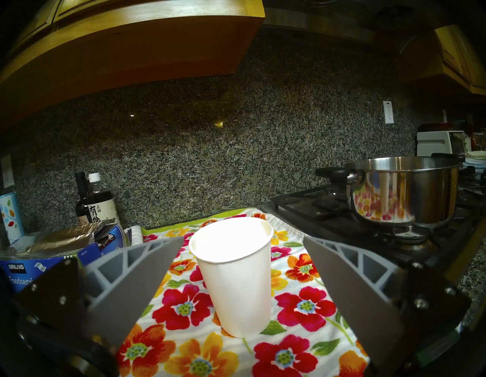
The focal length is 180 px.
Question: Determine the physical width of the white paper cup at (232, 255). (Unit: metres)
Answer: The white paper cup at (232, 255): about 0.063 metres.

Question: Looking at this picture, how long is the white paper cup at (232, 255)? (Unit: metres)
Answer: Somewhere around 0.122 metres.

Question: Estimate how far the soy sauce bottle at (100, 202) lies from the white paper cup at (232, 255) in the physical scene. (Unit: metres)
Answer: 0.417 metres or so.

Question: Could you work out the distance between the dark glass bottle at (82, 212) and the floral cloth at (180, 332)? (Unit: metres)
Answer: Best guess: 0.460 metres.

